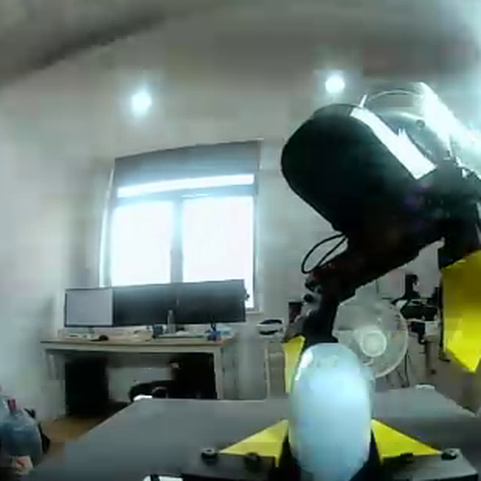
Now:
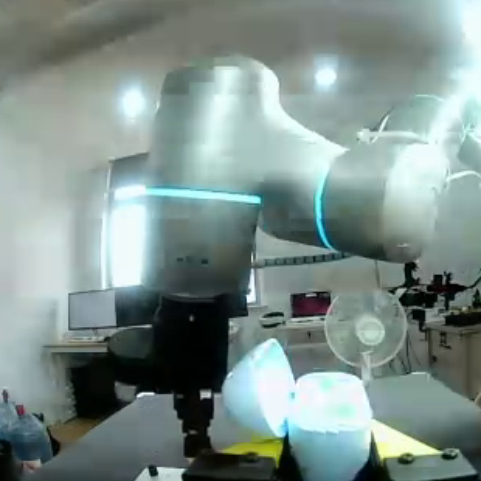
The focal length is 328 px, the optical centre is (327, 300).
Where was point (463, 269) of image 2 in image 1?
hidden
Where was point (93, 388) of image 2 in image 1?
[86, 387]
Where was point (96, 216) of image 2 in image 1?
[96, 215]
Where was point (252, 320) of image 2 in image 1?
[249, 326]
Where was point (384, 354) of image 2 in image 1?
[384, 366]
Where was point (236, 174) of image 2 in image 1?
moved
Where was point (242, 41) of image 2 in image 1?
[253, 44]
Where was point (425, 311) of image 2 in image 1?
[425, 323]
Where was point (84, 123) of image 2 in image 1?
[90, 118]
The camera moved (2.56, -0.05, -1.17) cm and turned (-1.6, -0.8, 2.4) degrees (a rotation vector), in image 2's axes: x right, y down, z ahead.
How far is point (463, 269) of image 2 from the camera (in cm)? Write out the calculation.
In image 1: hidden, so can't triangulate
Depth: about 280.4 cm
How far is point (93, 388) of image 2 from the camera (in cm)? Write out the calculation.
In image 1: (86, 387)
Lens distortion: too large to triangulate
Depth: about 228.6 cm
